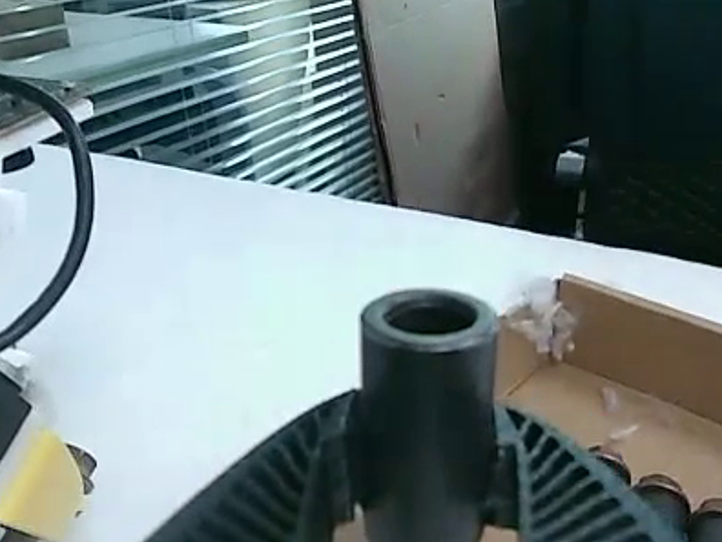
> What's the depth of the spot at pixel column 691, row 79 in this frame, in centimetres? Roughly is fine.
Its depth is about 58 cm.
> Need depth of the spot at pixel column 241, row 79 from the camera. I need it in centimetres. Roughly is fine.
Around 109 cm.
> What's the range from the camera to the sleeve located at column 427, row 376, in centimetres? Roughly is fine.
Approximately 11 cm.
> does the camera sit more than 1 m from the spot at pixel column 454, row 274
No.
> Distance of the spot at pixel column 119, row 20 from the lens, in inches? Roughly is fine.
Looks like 45 in.
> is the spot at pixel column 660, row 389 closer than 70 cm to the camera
Yes.
